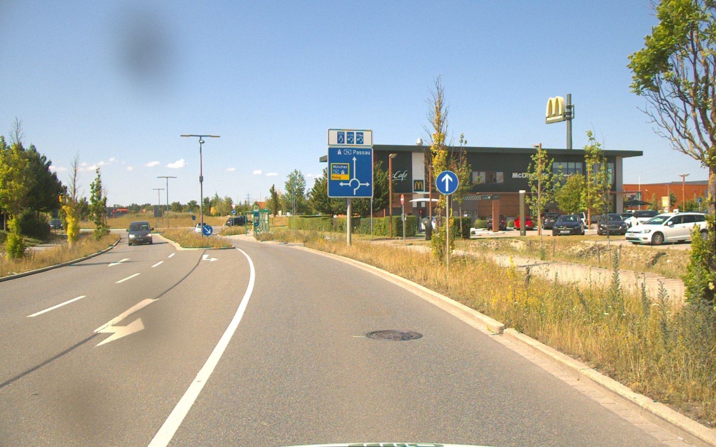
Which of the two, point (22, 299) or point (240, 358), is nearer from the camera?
point (240, 358)

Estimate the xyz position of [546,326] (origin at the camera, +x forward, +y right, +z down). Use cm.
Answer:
(760, 230, 128)

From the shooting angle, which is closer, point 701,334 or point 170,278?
point 701,334

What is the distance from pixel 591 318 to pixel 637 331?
0.67 meters

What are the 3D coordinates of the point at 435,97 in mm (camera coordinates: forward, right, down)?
(17060, 2022, -3318)

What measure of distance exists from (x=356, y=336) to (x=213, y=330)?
2064 mm

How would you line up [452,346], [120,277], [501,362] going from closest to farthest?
[501,362], [452,346], [120,277]

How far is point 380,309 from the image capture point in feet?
34.9

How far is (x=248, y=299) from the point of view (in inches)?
474

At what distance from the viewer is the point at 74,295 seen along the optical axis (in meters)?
13.4

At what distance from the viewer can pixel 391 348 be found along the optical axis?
7344 millimetres

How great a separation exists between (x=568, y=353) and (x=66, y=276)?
17.2m

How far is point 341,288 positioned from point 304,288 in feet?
2.87

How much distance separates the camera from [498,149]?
74.4 m

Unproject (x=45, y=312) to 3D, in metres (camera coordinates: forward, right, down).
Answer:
(10.77, -5.70, 1.58)

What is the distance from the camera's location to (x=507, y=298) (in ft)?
29.5

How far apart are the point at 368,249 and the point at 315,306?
1392 cm

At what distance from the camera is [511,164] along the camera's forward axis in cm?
7682

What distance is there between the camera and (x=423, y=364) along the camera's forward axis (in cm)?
648

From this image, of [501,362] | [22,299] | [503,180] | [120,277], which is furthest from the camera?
[503,180]

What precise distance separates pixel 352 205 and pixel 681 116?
46.7 meters

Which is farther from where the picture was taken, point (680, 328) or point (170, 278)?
point (170, 278)

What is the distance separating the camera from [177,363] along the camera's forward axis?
6537 mm
